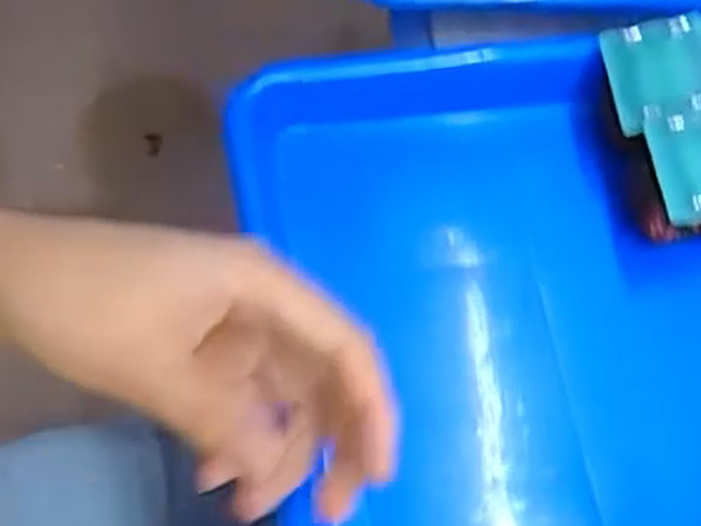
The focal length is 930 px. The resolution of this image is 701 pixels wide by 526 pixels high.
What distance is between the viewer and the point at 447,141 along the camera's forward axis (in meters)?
0.441

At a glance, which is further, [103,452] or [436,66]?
[103,452]

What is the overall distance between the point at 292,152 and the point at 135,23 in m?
1.344

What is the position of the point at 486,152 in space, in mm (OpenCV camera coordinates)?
(65, -52, 440)

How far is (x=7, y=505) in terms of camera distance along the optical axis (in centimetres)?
55.5

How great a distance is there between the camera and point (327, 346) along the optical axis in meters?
0.269

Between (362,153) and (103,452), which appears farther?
(103,452)

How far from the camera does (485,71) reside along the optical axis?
16.66 inches

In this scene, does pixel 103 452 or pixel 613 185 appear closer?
pixel 613 185

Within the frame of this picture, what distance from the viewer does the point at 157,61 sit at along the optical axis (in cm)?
172.3

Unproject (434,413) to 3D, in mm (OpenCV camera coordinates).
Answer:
(35, 62, 377)

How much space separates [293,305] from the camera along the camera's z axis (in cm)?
26.8

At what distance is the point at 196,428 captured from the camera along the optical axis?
25.3cm

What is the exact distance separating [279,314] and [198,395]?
3.4cm

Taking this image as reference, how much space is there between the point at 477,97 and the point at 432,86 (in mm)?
22

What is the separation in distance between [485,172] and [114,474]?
0.977 feet

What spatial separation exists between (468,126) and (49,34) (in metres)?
1.453

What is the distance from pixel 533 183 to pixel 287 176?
0.380ft

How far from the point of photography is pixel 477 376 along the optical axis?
377mm

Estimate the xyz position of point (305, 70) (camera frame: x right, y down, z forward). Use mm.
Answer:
(-19, -82, 410)

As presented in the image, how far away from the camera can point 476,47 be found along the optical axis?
16.45 inches
